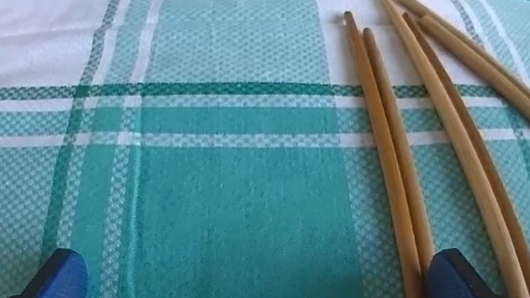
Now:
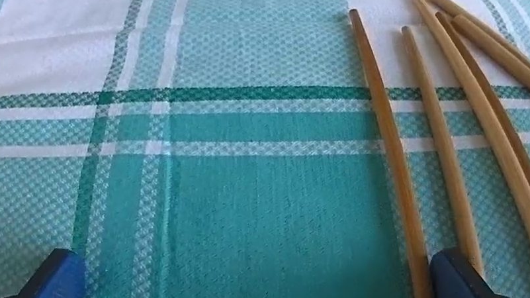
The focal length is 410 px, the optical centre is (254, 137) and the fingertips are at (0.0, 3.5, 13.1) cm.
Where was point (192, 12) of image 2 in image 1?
[167, 11]
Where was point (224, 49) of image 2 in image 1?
[195, 46]
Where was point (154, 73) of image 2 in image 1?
[128, 69]
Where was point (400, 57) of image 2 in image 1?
[364, 56]
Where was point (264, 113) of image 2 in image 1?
[230, 107]
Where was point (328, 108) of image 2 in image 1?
[291, 103]
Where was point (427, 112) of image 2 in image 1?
[388, 108]
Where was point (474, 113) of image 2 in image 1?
[435, 110]
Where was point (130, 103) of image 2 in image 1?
[105, 97]
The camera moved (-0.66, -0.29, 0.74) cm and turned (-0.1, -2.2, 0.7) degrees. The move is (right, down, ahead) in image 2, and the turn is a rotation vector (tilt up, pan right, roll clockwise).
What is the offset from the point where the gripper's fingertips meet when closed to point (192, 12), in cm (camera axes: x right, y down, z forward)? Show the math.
In image 1: (167, 11)
Lens distortion: too large to triangulate
Estimated depth ≈ 17.3 cm
Right of the camera ≈ -2.7 cm
Down from the camera ≈ -5.5 cm
From the fingertips = (right, down, depth) - fingertips = (-2.7, -5.5, 17.3) - (0.0, 3.5, 13.1) = (-2.7, -9.0, 4.2) cm
Is that point where the fingertips would close? no
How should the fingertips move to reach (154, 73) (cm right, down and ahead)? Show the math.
In image 1: (128, 69)
Lens distortion: too large to triangulate
Estimated depth ≈ 15.3 cm
Right of the camera = (x - centre x) × depth / focal length = (154 - 254) × 15.3 / 410 = -3.7 cm
Down from the camera = (y - centre y) × depth / focal length = (73 - 137) × 15.3 / 410 = -2.4 cm
From the fingertips = (right, down, depth) - fingertips = (-3.7, -2.4, 15.3) - (0.0, 3.5, 13.1) = (-3.7, -5.9, 2.2) cm
Is that point where the fingertips would close? no
